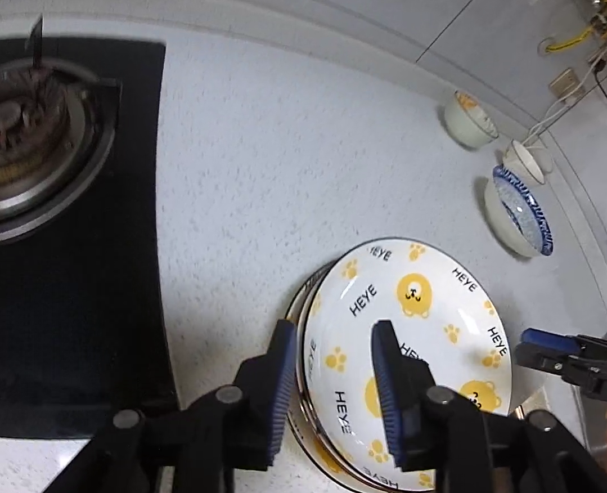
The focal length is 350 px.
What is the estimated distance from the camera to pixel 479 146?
571 mm

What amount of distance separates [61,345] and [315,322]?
169 mm

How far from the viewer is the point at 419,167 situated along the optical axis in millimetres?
451

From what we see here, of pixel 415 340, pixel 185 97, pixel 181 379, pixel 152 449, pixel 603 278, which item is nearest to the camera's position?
pixel 152 449

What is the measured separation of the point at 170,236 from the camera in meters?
0.25

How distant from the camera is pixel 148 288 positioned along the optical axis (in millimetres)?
216

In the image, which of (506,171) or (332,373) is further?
(506,171)

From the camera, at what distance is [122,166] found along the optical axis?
9.76 inches

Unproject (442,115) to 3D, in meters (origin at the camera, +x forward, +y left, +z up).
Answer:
(0.598, -0.266, 0.254)

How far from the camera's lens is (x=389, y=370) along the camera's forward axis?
3.71 inches

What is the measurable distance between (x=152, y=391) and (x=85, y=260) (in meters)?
0.10

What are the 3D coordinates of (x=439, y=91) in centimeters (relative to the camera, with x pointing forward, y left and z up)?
(60.0, -26.4, 30.8)

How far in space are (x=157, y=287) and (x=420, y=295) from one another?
21.3 centimetres

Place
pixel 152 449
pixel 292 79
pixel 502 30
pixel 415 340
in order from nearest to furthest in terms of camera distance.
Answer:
1. pixel 152 449
2. pixel 415 340
3. pixel 292 79
4. pixel 502 30

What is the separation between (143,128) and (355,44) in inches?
14.54

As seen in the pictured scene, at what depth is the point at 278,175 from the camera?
0.33 m

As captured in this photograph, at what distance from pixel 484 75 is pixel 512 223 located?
37.1 cm

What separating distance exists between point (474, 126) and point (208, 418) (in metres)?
0.60

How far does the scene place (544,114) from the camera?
2.409 ft

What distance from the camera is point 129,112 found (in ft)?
0.90

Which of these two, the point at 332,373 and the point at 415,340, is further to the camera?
the point at 415,340

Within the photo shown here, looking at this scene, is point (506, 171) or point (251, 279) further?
point (506, 171)

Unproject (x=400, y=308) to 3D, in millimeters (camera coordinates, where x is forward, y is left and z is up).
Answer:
(284, -82, -53)
